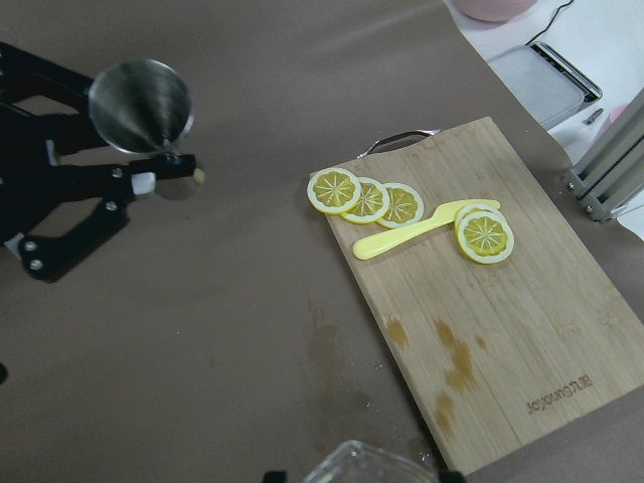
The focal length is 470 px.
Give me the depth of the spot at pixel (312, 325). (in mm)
455
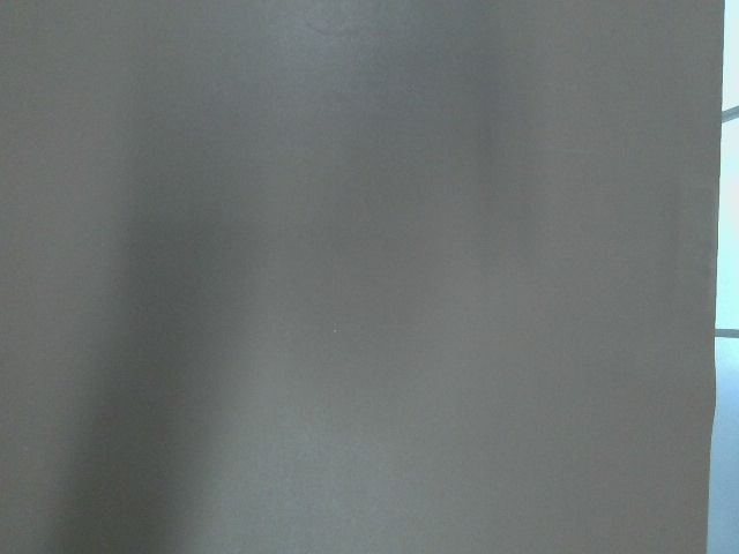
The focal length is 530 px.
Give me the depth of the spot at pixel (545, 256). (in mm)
409
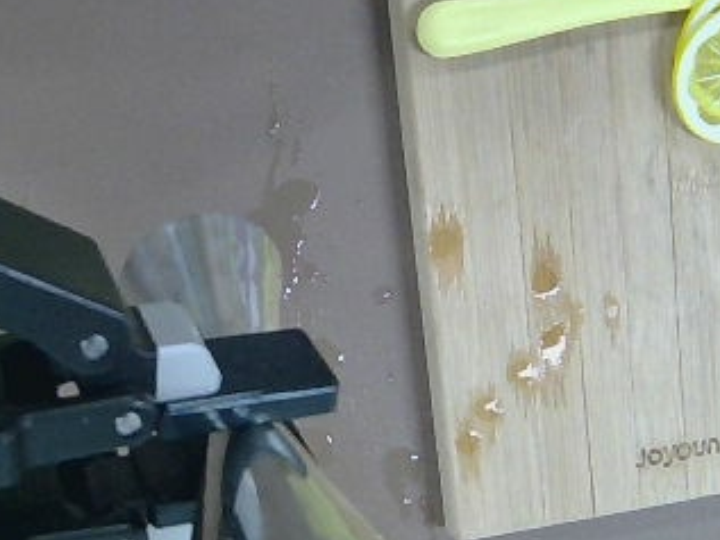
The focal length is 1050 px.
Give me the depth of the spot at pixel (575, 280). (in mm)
461
